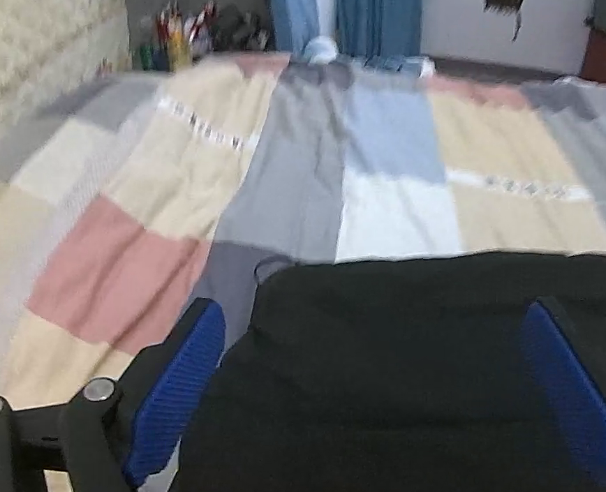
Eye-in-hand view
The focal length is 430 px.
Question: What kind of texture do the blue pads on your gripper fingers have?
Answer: The blue pads have a ridged texture.

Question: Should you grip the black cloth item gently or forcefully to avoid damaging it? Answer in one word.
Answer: Gently

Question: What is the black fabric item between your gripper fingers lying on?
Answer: The black fabric item is lying on the bed.

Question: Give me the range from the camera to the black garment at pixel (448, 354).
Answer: The distance from the camera to the black garment at pixel (448, 354) is 262 millimetres.

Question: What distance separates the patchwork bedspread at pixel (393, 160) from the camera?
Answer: From the look of it, the patchwork bedspread at pixel (393, 160) is 627 millimetres from the camera.

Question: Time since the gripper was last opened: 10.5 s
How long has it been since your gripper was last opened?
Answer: It has been 10.5 s since my gripper was last opened.

